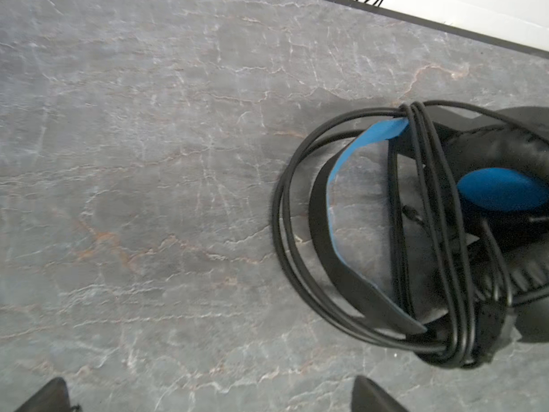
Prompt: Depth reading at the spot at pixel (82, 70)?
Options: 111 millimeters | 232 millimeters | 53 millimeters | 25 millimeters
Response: 232 millimeters

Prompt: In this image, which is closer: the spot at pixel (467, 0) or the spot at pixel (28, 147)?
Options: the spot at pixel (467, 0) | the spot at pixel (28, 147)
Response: the spot at pixel (28, 147)

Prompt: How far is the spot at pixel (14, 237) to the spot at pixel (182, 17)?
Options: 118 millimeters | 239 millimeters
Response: 239 millimeters

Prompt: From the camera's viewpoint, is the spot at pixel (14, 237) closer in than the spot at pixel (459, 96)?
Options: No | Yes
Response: Yes

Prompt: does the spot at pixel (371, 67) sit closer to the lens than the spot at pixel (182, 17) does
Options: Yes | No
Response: No

